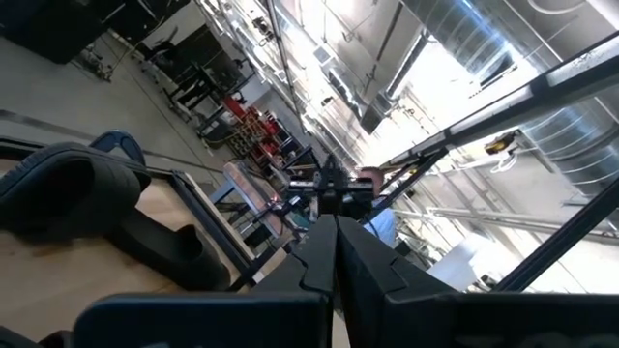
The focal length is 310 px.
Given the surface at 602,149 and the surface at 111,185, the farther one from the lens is the surface at 602,149.
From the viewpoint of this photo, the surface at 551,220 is 11.0 feet away.
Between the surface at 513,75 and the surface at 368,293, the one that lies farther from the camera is the surface at 513,75.
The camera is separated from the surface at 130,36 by 13.6 feet.
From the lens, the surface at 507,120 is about 6.5 feet away.
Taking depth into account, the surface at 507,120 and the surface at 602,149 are 2.2 feet apart.
